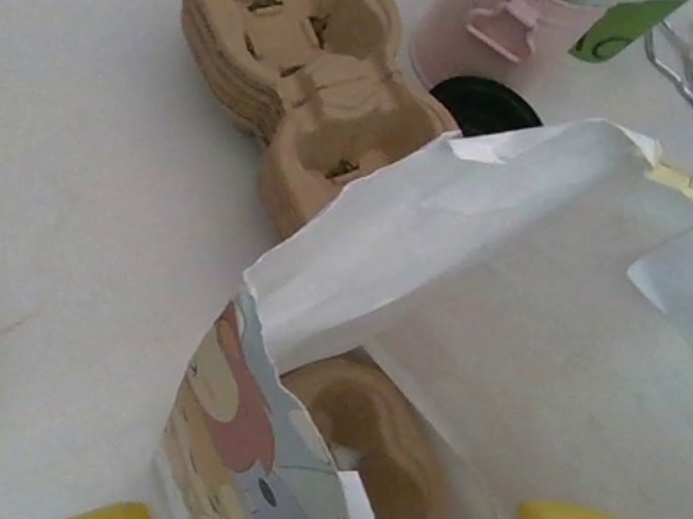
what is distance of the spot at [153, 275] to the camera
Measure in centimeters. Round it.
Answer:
Roughly 38 centimeters.
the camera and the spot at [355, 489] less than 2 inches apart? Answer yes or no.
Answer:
No.
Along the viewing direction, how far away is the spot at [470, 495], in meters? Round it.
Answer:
Roughly 0.33 meters.
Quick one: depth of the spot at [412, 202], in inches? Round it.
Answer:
Roughly 6 inches.
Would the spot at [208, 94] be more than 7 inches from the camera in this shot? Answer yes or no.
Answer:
Yes.
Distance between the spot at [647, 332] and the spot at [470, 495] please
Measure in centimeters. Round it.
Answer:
Roughly 16 centimeters.
